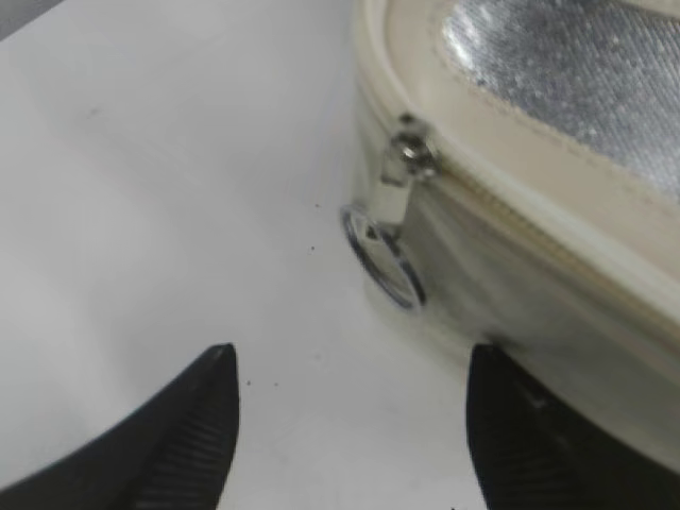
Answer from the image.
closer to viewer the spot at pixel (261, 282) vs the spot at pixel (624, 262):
The spot at pixel (624, 262).
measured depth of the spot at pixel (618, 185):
9.0 cm.
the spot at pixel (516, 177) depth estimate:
9.0 cm.
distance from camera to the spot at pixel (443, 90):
10.0 cm.
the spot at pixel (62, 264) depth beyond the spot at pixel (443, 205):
15.3 cm.
